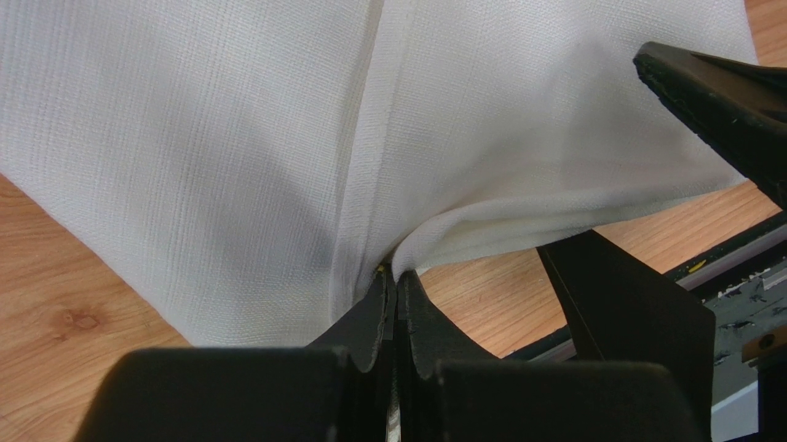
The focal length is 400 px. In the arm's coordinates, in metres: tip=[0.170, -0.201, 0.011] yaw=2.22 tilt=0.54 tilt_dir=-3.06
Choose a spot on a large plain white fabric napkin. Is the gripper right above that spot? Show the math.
Large plain white fabric napkin: pixel (261, 143)
Where the gripper would land: (397, 275)
Error right in the picture ≈ -0.041 m
Error up in the picture ≈ 0.053 m
Picture right, in the arm's axes = (cos(yaw), sin(yaw)) = (cos(2.22), sin(2.22)) = (-0.605, 0.797)
Picture up, in the arm's axes = (-sin(yaw), cos(yaw)) = (-0.797, -0.605)
Move = error right × picture right + error up × picture up = -0.041 × (-0.605, 0.797) + 0.053 × (-0.797, -0.605) = (-0.017, -0.065) m
Target = tip + move = (0.170, -0.201) + (-0.017, -0.065) = (0.153, -0.266) m
Length of the move = √((-0.017)² + (-0.065)²) = 0.067 m
Lined up (within 0.02 m)? 0.067 ≥ 0.02, so no
